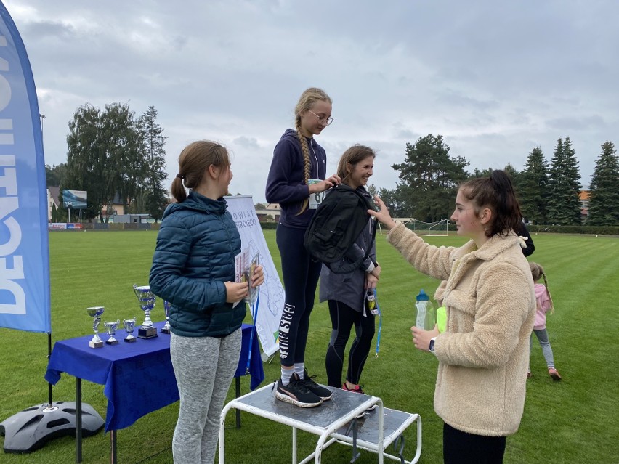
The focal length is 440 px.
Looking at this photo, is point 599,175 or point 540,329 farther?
point 599,175

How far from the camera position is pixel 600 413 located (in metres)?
4.49

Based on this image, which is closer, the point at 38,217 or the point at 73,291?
the point at 38,217

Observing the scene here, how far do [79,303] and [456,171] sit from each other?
203ft

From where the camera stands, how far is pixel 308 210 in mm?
2959

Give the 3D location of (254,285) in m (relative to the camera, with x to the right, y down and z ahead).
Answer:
(-0.31, 0.30, 2.50)

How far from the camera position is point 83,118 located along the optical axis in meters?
54.9

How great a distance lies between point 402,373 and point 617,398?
233cm

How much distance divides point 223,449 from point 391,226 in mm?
1707

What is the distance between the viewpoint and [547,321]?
27.9 feet

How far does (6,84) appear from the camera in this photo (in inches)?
131

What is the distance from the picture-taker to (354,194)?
2.74 m

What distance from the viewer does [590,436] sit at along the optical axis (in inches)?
157

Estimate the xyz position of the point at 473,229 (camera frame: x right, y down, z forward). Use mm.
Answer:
(767, -10, 2082)

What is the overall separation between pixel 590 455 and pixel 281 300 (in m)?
3.73

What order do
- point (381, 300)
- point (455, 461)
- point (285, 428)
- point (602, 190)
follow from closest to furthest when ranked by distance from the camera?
1. point (455, 461)
2. point (285, 428)
3. point (381, 300)
4. point (602, 190)

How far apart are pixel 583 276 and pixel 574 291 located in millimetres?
3844

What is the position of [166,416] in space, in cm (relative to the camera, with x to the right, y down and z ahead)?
(-135, 173, 418)

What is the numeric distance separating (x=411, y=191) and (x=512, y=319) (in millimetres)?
67958

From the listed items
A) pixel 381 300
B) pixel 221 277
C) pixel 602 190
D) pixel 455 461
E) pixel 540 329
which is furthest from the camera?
pixel 602 190

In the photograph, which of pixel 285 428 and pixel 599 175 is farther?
pixel 599 175

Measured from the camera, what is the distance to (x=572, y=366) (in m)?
5.95

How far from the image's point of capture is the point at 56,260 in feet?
57.2
